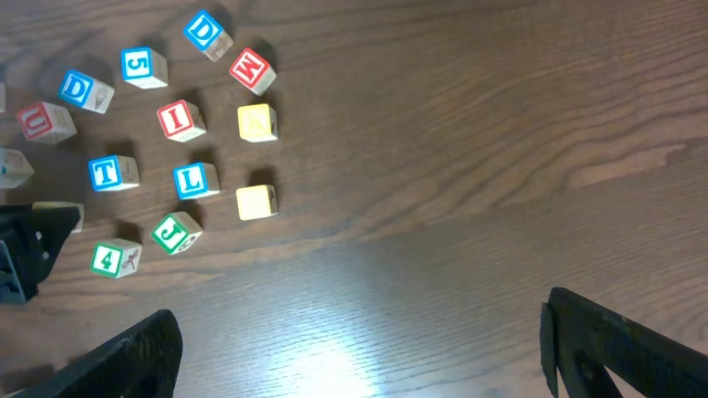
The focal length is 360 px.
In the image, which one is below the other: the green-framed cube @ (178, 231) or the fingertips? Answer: the fingertips
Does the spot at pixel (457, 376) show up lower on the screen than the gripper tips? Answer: yes
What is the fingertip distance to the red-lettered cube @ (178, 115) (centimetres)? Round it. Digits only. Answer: 32
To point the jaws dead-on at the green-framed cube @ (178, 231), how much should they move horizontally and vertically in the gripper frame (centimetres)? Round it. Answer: left 17 / down 10
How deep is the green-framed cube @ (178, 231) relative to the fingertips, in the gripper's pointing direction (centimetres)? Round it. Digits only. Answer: 23
